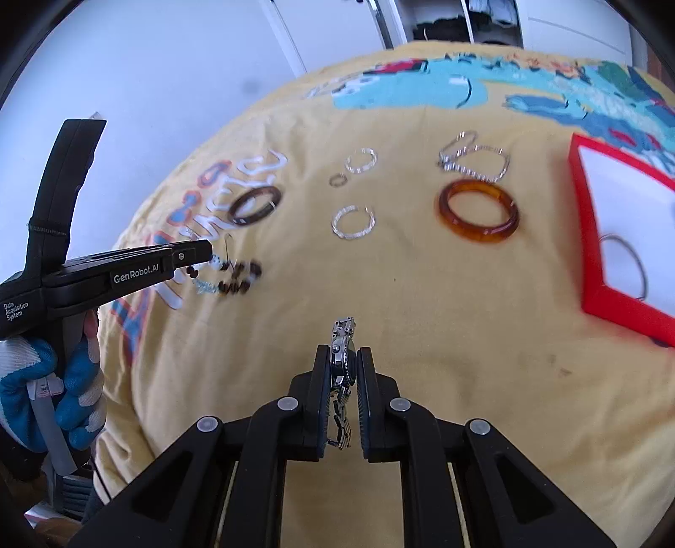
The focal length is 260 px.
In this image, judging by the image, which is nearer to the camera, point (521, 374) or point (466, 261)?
point (521, 374)

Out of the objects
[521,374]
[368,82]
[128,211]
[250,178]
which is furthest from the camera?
[128,211]

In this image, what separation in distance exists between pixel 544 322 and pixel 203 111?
190.1cm

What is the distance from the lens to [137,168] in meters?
0.978

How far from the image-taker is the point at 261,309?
0.208 meters

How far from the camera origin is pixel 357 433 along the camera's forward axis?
5.37 inches

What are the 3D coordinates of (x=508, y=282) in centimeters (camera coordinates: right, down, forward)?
(11.5, -0.4, 15.6)

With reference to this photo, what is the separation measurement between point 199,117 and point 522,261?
71.98 inches

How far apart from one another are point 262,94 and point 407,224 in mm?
2118

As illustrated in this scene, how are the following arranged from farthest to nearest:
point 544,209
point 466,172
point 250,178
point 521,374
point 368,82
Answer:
point 368,82
point 250,178
point 466,172
point 544,209
point 521,374

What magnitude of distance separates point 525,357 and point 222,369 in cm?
21.8

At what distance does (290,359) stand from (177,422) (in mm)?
127

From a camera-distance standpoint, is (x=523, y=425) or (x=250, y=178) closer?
(x=523, y=425)

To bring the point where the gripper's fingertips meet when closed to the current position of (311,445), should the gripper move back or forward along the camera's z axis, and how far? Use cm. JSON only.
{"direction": "back", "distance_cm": 6.5}

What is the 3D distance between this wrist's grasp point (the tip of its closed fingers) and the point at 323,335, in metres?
0.054

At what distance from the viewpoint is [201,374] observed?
7.45 inches

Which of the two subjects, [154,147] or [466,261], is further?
[154,147]

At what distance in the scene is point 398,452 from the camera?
6.5cm

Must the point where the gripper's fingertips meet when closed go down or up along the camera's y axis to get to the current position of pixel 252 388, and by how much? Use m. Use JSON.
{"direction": "down", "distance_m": 0.036}

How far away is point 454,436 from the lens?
0.065m

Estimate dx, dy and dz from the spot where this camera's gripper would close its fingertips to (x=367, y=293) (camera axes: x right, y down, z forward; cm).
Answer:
(1.6, -3.2, 6.0)

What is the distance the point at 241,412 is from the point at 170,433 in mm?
91

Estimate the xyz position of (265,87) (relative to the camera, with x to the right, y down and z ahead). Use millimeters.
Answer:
(-627, -1602, 1555)

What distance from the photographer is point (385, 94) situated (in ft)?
1.303

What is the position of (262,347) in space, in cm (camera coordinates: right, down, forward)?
(-6.1, 4.5, 18.7)

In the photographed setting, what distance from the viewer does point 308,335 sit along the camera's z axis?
7.24 inches

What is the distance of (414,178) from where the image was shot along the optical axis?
0.241m
